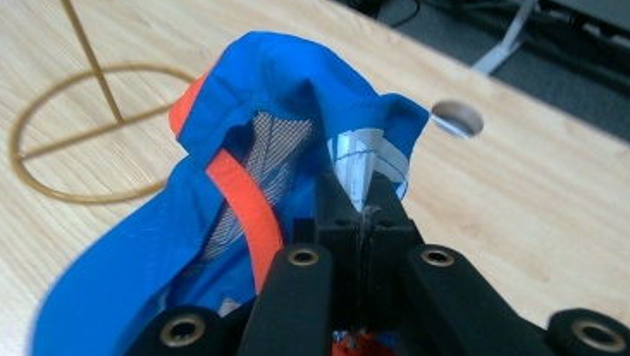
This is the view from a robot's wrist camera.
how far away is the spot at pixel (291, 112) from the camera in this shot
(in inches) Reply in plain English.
The spot at pixel (291, 112) is at a depth of 4.9 inches.
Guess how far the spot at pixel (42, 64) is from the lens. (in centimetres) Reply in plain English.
The camera sees the spot at pixel (42, 64) at a depth of 34.8 centimetres.
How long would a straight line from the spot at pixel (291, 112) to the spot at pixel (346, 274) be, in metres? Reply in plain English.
The direct distance between the spot at pixel (291, 112) and the spot at pixel (346, 274) works out to 0.061 metres.
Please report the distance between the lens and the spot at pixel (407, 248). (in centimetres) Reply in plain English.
The estimated depth of the spot at pixel (407, 248) from the camera is 8.1 centimetres.
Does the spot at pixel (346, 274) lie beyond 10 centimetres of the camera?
no
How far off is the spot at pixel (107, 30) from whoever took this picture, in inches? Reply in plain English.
In camera coordinates, the spot at pixel (107, 30) has a depth of 15.4 inches.
